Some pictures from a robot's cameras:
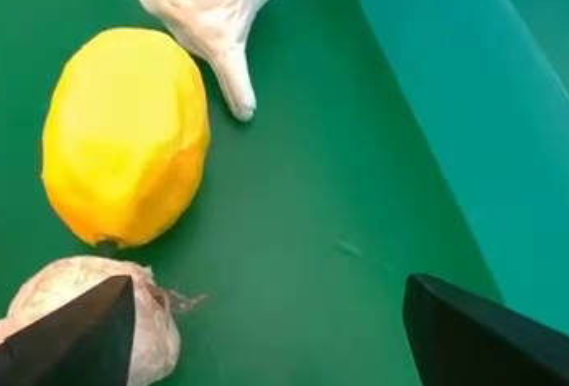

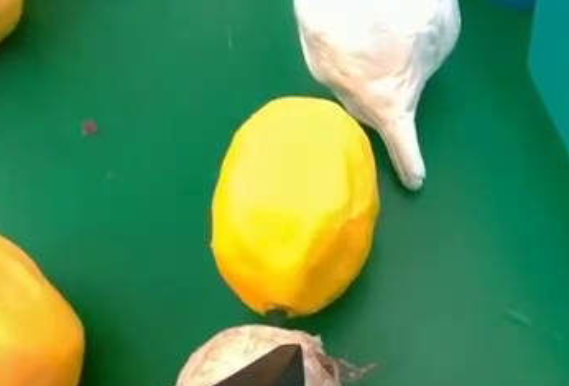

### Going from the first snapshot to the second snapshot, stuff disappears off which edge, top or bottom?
bottom

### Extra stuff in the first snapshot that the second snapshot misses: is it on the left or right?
right

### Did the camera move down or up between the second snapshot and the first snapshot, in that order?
down

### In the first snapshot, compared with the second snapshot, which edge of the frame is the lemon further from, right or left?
right

